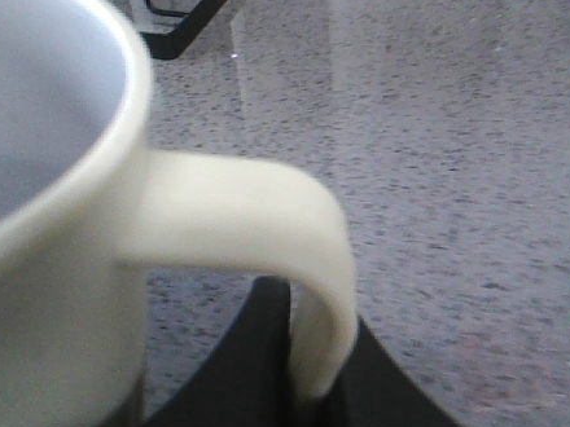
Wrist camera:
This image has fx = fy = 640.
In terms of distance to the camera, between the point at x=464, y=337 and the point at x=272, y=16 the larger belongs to the point at x=272, y=16.
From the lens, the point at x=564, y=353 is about 184 mm away.
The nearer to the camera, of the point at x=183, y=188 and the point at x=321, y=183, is the point at x=183, y=188.
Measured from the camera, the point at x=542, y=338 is 188 mm away.
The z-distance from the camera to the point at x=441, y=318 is 194 mm.
